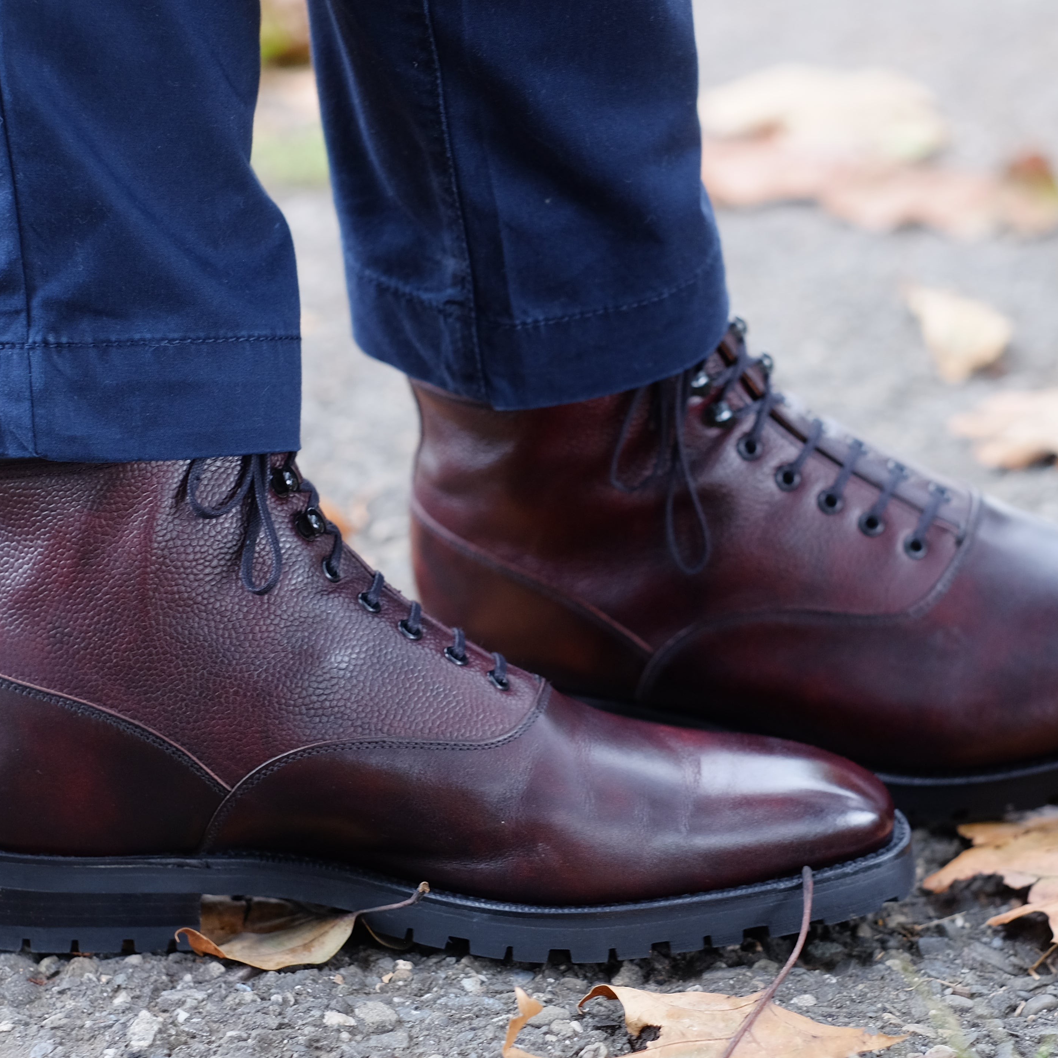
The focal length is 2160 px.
The rubber outsole tread at 440,918 — depth (centimetres)? Roughly is fine. Number only. -> 68
Compute the depth of the dry brown leaf at 693,1047 in camera coordinates. Give it in centimetres. Roughly is fine. Number only. -> 61
What's the depth to the burgundy leather boot at 312,747 (centimetres)? Roughly is fine. Number only. -> 66
Checking: how far is the dry brown leaf at 693,1047 from the burgundy leather boot at 312,747 (centimetres)? Roughly is fine. Number only. -> 15
What is the depth value of point 33,296 (centimetres)? Roughly is fine. Number only. -> 60
Along the viewing direction, how far away is point 774,701 (centimetres)? Roughly is fine. Number only. -> 75
